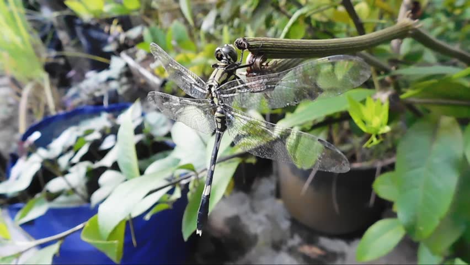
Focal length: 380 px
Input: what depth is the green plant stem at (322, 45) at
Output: The camera is 101 mm from the green plant stem at (322, 45).
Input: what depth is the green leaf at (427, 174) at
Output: The camera is 156 mm from the green leaf at (427, 174).
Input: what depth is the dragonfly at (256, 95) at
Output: The camera is 135 mm from the dragonfly at (256, 95).
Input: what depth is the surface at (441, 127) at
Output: The camera is 167 mm from the surface at (441, 127).
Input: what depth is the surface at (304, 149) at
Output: The camera is 133 mm from the surface at (304, 149).
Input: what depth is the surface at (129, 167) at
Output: The camera is 174 mm from the surface at (129, 167).
